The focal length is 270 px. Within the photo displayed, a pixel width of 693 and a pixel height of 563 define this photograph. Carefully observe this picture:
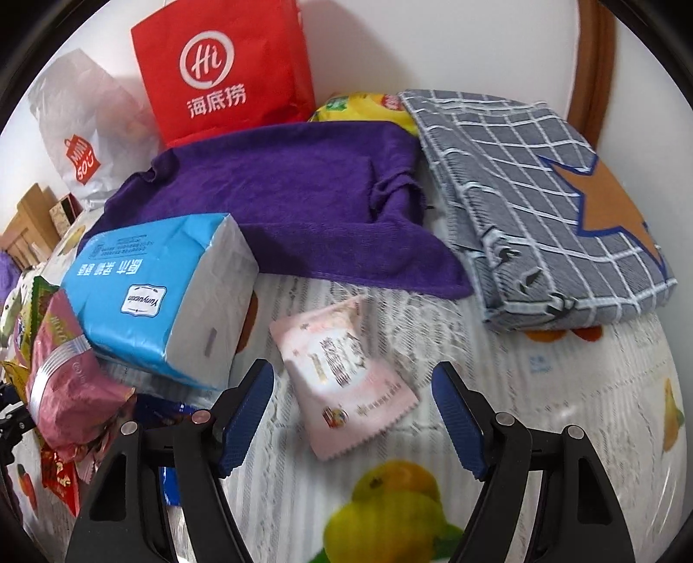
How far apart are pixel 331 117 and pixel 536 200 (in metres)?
0.248

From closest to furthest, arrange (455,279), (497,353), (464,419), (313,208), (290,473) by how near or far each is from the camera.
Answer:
(464,419) < (290,473) < (497,353) < (455,279) < (313,208)

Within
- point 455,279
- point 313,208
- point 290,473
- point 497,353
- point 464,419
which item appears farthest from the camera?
point 313,208

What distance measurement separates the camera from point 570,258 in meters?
0.133

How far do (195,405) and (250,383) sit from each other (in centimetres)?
6.6

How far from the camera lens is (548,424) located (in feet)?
0.332

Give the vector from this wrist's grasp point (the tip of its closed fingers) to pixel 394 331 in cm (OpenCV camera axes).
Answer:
(2.2, -1.6, 1.4)

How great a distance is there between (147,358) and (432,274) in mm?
151

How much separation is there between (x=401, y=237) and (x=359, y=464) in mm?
117

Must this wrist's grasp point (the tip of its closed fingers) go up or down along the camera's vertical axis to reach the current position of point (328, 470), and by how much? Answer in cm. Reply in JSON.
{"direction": "down", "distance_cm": 4.3}

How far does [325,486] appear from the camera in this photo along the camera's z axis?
0.097 metres

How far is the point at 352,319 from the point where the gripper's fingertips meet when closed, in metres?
0.024

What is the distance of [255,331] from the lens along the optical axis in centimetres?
14.7

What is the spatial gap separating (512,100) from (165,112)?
0.496 m

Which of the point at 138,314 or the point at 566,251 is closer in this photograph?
the point at 138,314

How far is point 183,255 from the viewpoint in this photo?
0.105 m

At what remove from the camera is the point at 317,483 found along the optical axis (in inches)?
3.86

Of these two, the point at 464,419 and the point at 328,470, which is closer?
the point at 464,419

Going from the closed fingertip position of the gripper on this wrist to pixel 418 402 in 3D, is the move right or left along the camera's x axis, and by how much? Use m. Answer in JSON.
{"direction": "right", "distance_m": 0.031}

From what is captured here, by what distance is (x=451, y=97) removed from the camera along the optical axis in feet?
0.867

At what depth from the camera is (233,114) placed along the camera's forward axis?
26.0cm

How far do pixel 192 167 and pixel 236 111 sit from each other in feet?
0.330

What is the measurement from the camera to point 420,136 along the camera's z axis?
0.833 ft

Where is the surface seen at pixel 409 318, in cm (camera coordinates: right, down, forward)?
(3.2, 1.4, 14.7)

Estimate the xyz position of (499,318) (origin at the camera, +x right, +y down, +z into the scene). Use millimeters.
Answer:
(77, 13, 124)

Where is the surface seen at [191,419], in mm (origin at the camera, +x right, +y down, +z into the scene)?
(-50, 39, 67)

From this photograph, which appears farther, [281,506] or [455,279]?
[455,279]
